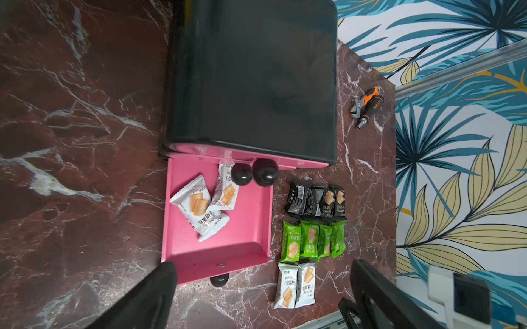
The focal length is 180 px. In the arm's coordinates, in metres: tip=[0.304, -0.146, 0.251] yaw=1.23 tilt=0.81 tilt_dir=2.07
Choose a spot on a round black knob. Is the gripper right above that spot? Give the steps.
Round black knob: at (266, 174)
Where the gripper would land: (177, 212)
Offset right in the picture ~ 0.057 m
Offset up in the picture ~ 0.050 m
Picture right, in the arm's axes = (cos(yaw), sin(yaw)) = (cos(1.23), sin(1.23)) = (0.334, 0.942)
Picture up, in the arm's axes = (-sin(yaw), cos(yaw)) = (-0.942, 0.334)
Move = offset right * picture right + offset up * picture up = 0.057 * (0.334, 0.942) + 0.050 * (-0.942, 0.334) = (-0.028, 0.070) m
Goal = tip + move = (0.304, -0.146) + (-0.028, 0.070) = (0.276, -0.076) m
Length of the move = sqrt((-0.028)**2 + 0.070**2) = 0.075 m
Lined up (within 0.02 m)? 0.075 >= 0.02, so no
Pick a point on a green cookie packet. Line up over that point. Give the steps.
Green cookie packet: at (337, 234)
Where the gripper would land: (177, 212)
Offset right in the picture ~ 0.367 m
Offset up in the picture ~ -0.079 m
Picture right, in the arm's axes = (cos(yaw), sin(yaw)) = (cos(1.23), sin(1.23)) = (0.334, 0.942)
Picture up, in the arm's axes = (-sin(yaw), cos(yaw)) = (-0.942, 0.334)
Move = offset right * picture right + offset up * picture up = 0.367 * (0.334, 0.942) + (-0.079) * (-0.942, 0.334) = (0.197, 0.319) m
Goal = tip + move = (0.304, -0.146) + (0.197, 0.319) = (0.501, 0.173) m
Length of the move = sqrt(0.197**2 + 0.319**2) = 0.375 m
Lined up already (within 0.02 m)? 0.375 >= 0.02, so no
